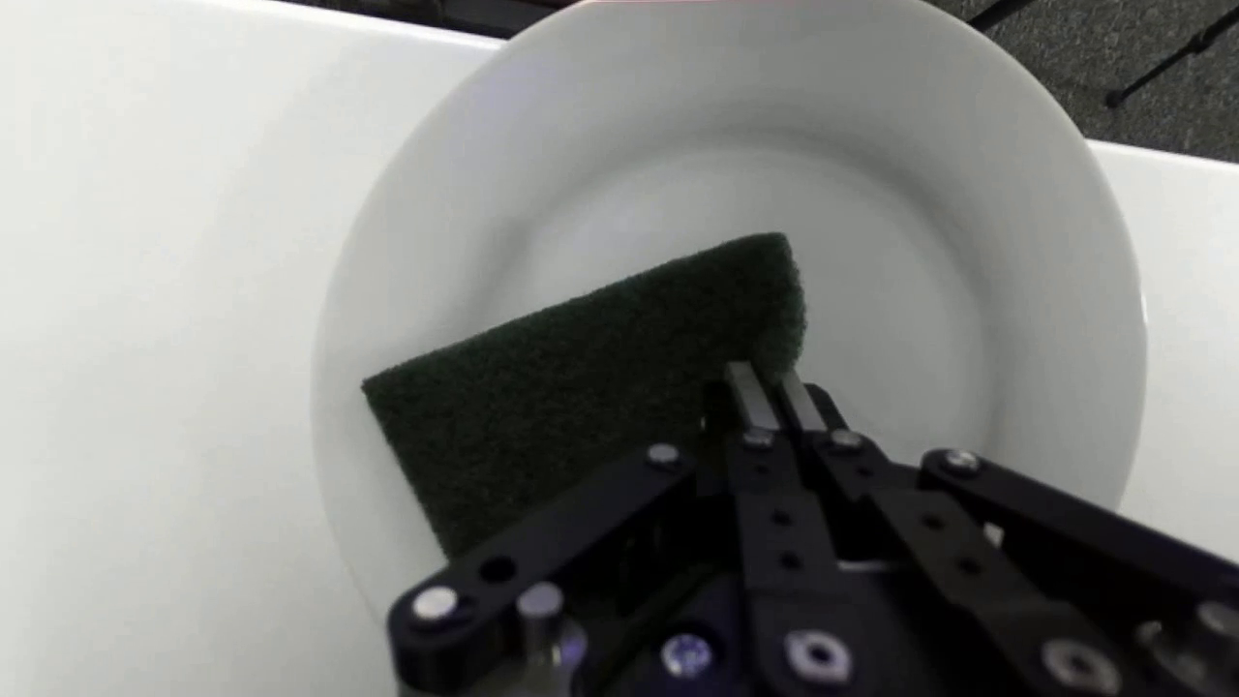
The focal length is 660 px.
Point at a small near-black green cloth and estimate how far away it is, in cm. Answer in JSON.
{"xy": [565, 388], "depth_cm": 17.3}
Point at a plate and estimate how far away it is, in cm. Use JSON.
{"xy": [673, 127], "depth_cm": 19.1}
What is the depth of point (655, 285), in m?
0.170
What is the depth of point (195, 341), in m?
0.195
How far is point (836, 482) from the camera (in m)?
0.116
